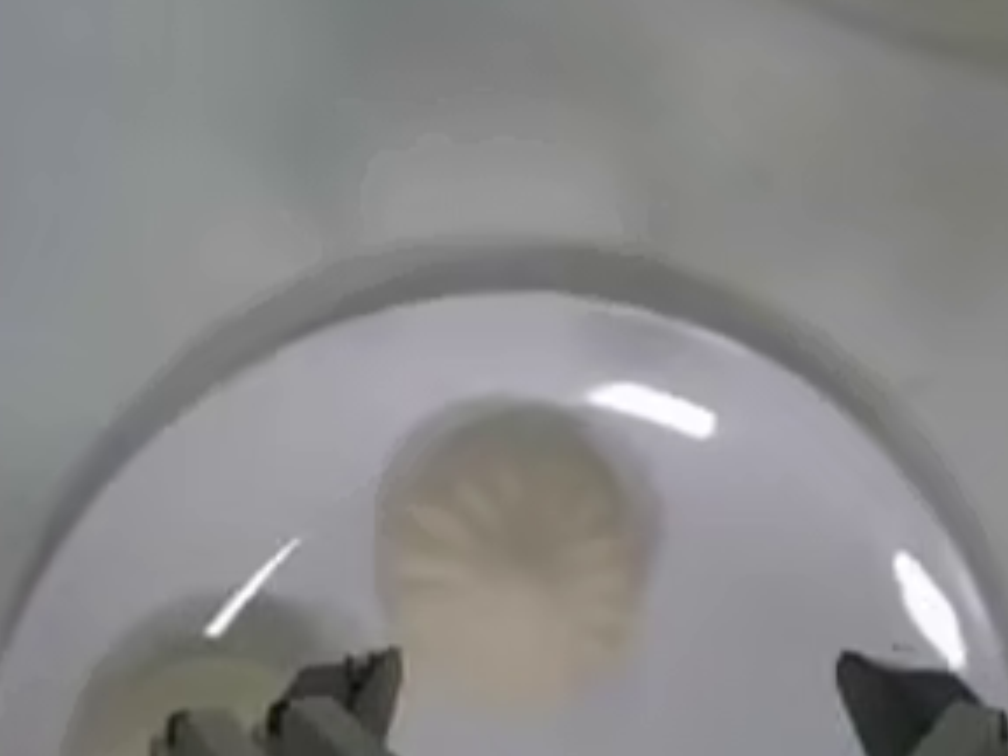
The distance between the lens and the plate is 36.9 centimetres.
The distance between the lens and the bun is 36.4 centimetres.
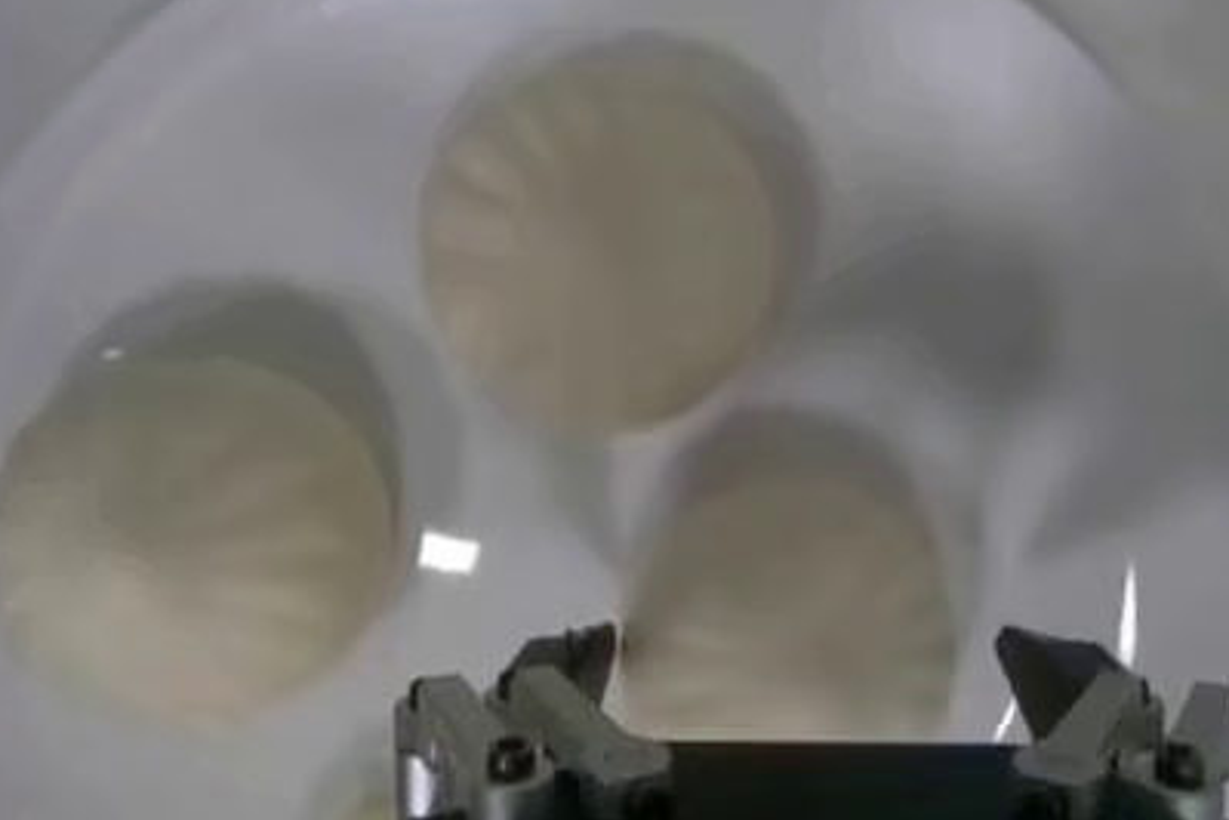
The distance between the lens and the baozi tops is 23.7 centimetres.
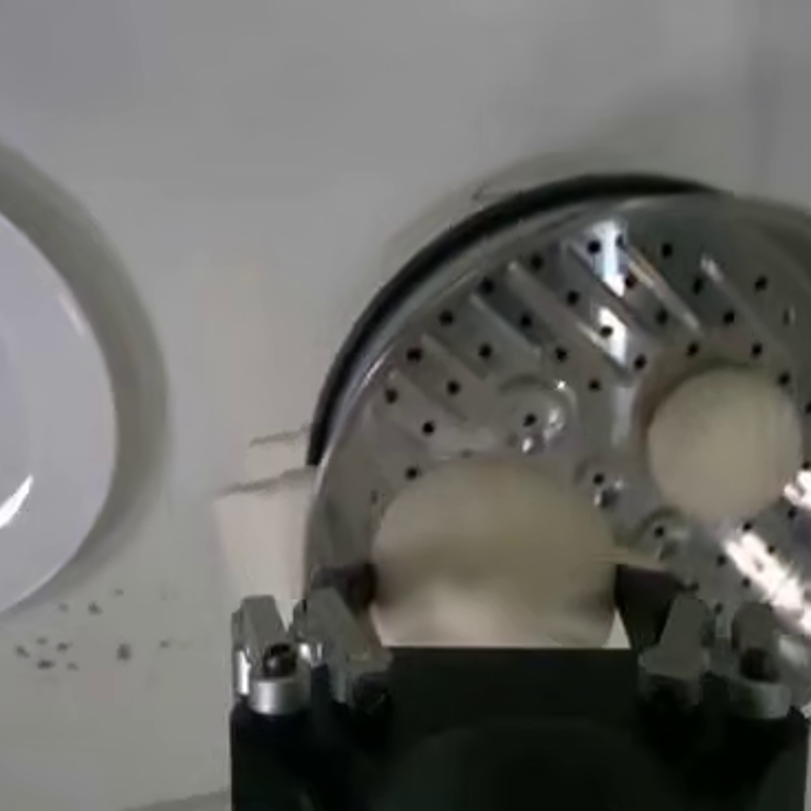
The distance between the lens and the pale bun is 33.6 centimetres.
